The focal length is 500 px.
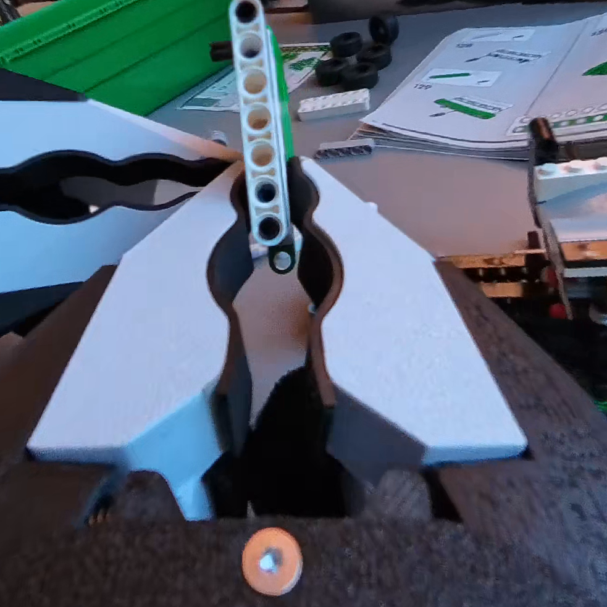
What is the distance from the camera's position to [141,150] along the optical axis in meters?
0.147

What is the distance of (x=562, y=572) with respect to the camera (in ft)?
0.193

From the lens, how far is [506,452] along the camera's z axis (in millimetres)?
69

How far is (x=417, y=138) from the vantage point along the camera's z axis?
30.7 centimetres

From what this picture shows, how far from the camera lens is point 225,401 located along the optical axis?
0.074m

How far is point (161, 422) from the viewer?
6.9 cm

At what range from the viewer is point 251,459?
0.193 m

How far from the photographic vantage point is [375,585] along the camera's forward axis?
0.177ft

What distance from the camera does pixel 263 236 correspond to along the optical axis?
0.110m
